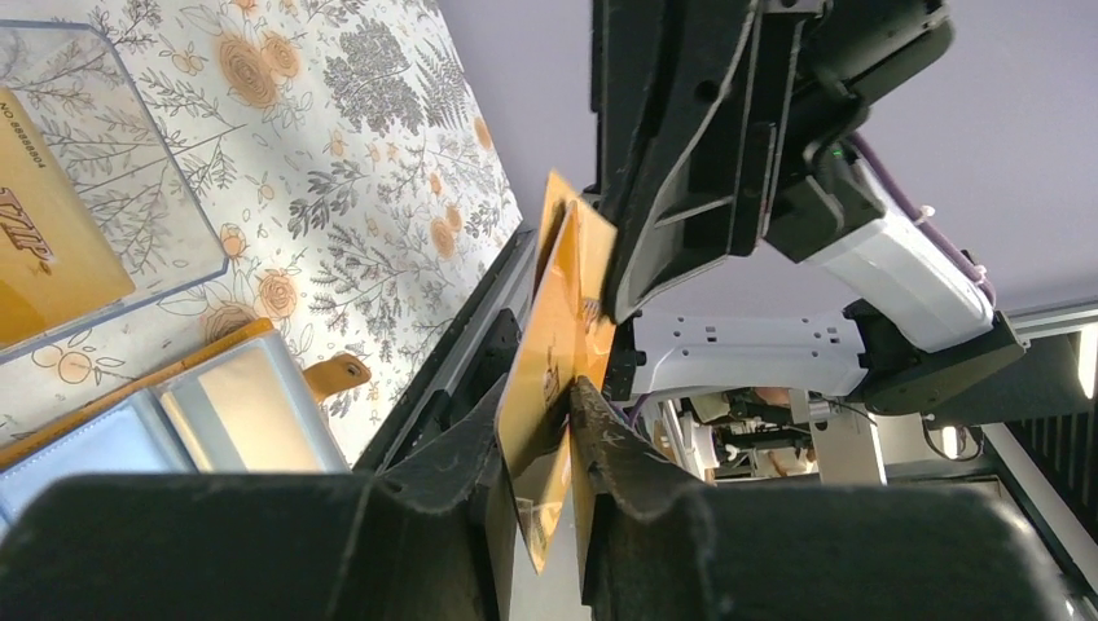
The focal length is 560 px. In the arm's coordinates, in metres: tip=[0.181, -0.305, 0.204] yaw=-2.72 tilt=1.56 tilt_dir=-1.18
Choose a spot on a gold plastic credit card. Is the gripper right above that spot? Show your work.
Gold plastic credit card: at (570, 329)
Where the gripper would land: (79, 489)
Error right in the picture ≈ -0.016 m (measured in the arm's xy plane; from this camera angle, the point appears right of the landing spot)
Error up in the picture ≈ 0.004 m
Picture right, in the arm's axes = (cos(yaw), sin(yaw)) = (cos(-2.72), sin(-2.72)) = (-0.912, -0.409)
Picture up, in the arm's axes = (-sin(yaw), cos(yaw)) = (0.409, -0.912)
Move = error right × picture right + error up × picture up = -0.016 × (-0.912, -0.409) + 0.004 × (0.409, -0.912) = (0.016, 0.003) m
Goal = tip + move = (0.181, -0.305) + (0.016, 0.003) = (0.197, -0.302) m
Length of the move = √(0.016² + 0.003²) = 0.016 m
Lined up (within 0.02 m)? 0.016 < 0.02, so yes
